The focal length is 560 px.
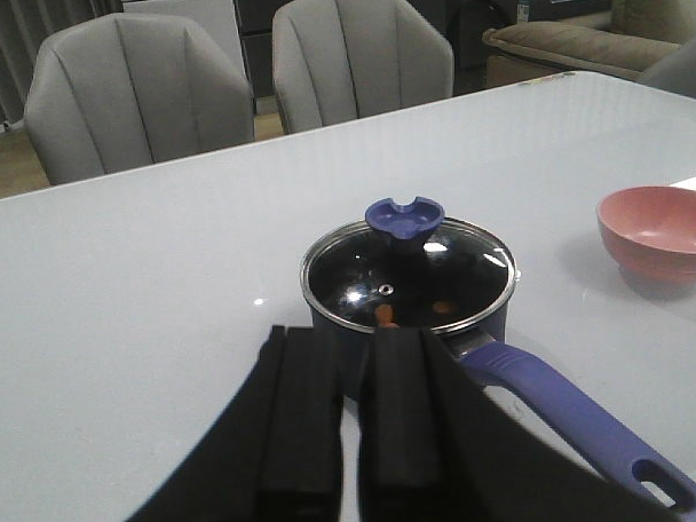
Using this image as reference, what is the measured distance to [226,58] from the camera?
1.257 metres

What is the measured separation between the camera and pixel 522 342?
19.05 inches

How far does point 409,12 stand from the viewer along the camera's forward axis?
1352 mm

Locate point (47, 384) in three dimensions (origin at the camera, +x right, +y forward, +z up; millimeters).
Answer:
(-261, 499, -106)

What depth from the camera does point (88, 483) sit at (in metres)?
0.410

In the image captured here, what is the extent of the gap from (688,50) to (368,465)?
1152mm

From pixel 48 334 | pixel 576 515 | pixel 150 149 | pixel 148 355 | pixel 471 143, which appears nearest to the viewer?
pixel 576 515

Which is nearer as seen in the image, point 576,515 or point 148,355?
point 576,515

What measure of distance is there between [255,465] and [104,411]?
0.443 m

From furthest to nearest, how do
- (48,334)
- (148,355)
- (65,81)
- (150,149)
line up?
1. (150,149)
2. (65,81)
3. (48,334)
4. (148,355)

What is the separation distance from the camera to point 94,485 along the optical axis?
1.338 feet

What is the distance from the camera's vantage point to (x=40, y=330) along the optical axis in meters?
0.564

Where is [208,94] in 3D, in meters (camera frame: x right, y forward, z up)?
(-0.316, 1.265, 0.378)

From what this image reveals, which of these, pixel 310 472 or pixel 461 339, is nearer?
pixel 310 472

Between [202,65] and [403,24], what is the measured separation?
498 mm

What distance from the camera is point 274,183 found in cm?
80.7

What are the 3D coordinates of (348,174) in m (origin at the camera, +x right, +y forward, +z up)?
(0.001, 0.811, 0.126)

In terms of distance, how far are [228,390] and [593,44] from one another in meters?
1.466

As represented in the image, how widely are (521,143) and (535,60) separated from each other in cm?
93.7

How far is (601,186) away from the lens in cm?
71.0

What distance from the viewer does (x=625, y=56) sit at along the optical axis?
1.423 meters

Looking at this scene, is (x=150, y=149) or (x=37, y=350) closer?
(x=37, y=350)

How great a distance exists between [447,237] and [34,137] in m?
0.986
